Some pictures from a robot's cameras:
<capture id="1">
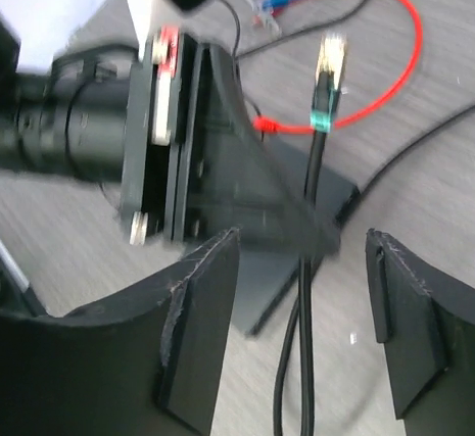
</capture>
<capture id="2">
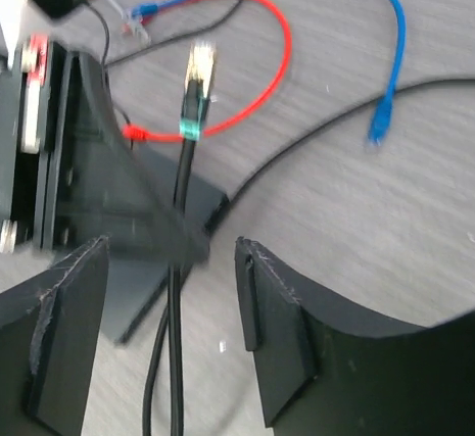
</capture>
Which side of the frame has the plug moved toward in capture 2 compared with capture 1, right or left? Left.
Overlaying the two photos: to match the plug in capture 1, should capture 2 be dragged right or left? Right.
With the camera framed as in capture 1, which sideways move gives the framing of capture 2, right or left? Right.
